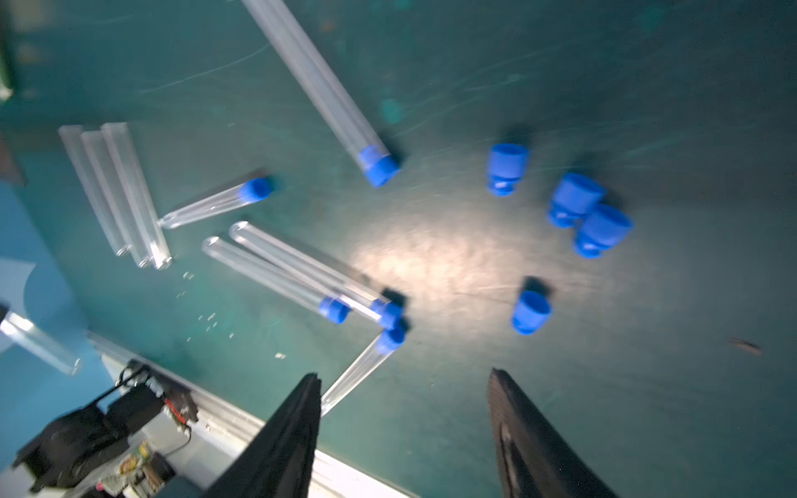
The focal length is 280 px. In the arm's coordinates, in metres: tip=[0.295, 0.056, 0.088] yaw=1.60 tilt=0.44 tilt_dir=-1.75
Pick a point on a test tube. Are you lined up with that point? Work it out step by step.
Test tube: pixel (283, 32)
Where the gripper would land: (460, 273)
Gap right in the picture ≈ -0.111 m
Gap up in the picture ≈ 0.122 m
Picture right, in the arm's axes = (cos(yaw), sin(yaw)) = (cos(1.60), sin(1.60)) = (-0.029, 1.000)
Picture up, in the arm's axes = (-sin(yaw), cos(yaw)) = (-1.000, -0.029)
Move = gap right × picture right + gap up × picture up = -0.111 × (-0.029, 1.000) + 0.122 × (-1.000, -0.029) = (-0.119, -0.115) m
Target = tip + move = (0.295, 0.056) + (-0.119, -0.115) = (0.176, -0.059) m
Distance to move = √((-0.119)² + (-0.115)²) = 0.165 m
Lined up (within 0.02 m)? 0.165 ≥ 0.02, so no
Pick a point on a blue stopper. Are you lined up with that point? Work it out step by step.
Blue stopper: pixel (577, 196)
Where the gripper would land: (460, 273)
Gap right in the picture ≈ 0.049 m
Gap up in the picture ≈ 0.053 m
Picture right, in the arm's axes = (cos(yaw), sin(yaw)) = (cos(1.60), sin(1.60)) = (-0.029, 1.000)
Picture up, in the arm's axes = (-sin(yaw), cos(yaw)) = (-1.000, -0.029)
Move = gap right × picture right + gap up × picture up = 0.049 × (-0.029, 1.000) + 0.053 × (-1.000, -0.029) = (-0.054, 0.047) m
Target = tip + move = (0.295, 0.056) + (-0.054, 0.047) = (0.241, 0.103) m
Distance to move = √((-0.054)² + 0.047²) = 0.072 m
Lined up (within 0.02 m)? 0.072 ≥ 0.02, so no
